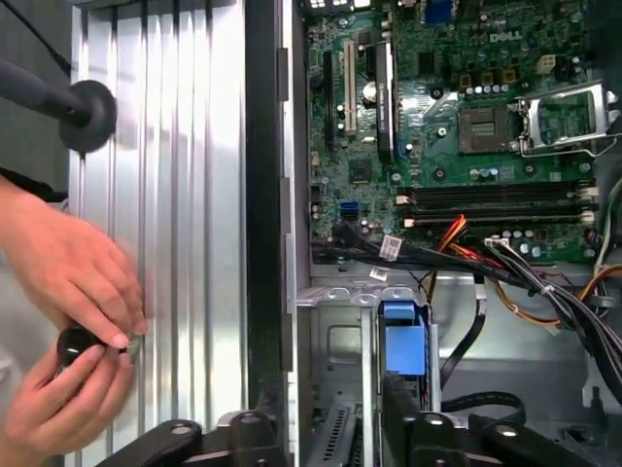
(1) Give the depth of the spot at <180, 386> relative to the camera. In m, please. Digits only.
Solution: 0.407
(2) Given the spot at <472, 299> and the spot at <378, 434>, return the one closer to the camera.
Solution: spot at <378, 434>
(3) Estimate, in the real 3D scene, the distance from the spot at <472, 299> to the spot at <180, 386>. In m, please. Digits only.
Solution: 0.309
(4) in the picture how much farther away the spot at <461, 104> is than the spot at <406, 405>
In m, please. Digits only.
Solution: 0.227
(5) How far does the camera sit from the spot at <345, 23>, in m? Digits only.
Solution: 0.369
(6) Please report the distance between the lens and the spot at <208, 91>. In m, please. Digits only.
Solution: 0.419
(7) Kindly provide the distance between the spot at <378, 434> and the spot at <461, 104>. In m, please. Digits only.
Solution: 0.282
